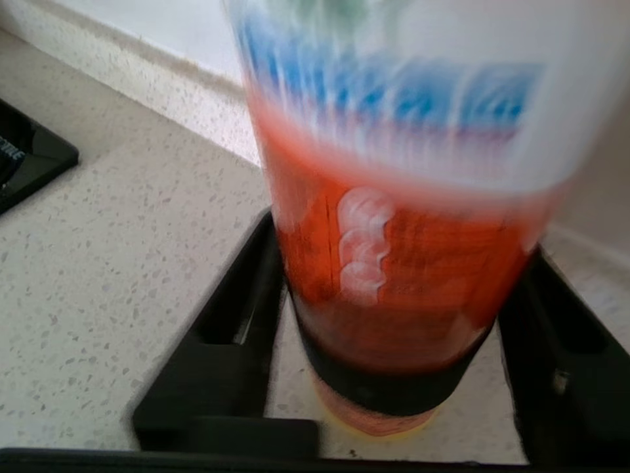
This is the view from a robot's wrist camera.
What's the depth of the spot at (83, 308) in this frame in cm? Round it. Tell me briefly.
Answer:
Roughly 20 cm from the viewpoint.
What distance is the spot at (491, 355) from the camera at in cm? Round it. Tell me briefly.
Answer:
Roughly 18 cm from the viewpoint.
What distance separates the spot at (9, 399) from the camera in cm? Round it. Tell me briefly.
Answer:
Close to 18 cm.
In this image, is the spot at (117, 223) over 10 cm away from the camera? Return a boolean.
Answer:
true
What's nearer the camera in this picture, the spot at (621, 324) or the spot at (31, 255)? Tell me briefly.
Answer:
The spot at (621, 324) is closest.
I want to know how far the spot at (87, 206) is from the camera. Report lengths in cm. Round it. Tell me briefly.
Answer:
About 24 cm.
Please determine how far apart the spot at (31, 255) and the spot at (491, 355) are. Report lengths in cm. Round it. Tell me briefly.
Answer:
Looks like 22 cm.
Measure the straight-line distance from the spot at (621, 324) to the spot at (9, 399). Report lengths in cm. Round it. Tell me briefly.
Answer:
25 cm or so.
